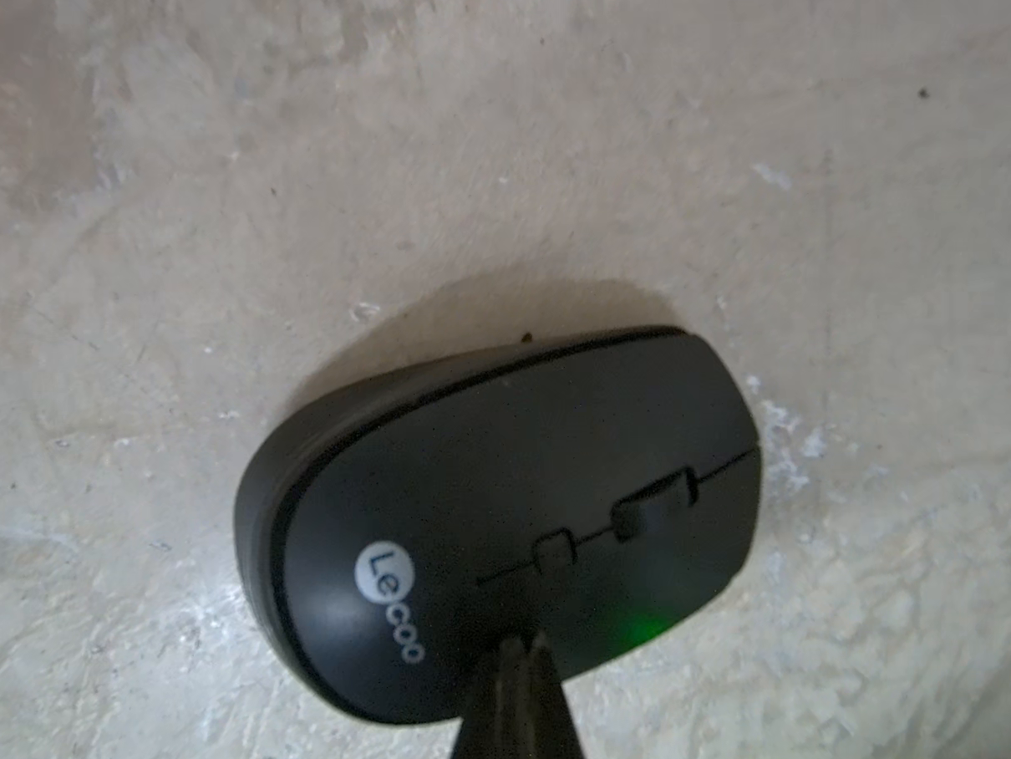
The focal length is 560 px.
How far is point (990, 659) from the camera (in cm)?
13.3
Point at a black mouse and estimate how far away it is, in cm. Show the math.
Pixel: (521, 488)
Edges: (251, 603), (755, 428)
Apparent span = √((755 − 251)² + (603 − 428)²) = 534 px
Physical span ≈ 9.3 cm
Distance from the camera = focal length × physical span / apparent span = 560 × 9.3 / 534 = 9.8 cm
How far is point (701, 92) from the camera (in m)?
0.10
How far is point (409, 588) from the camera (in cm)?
9.1
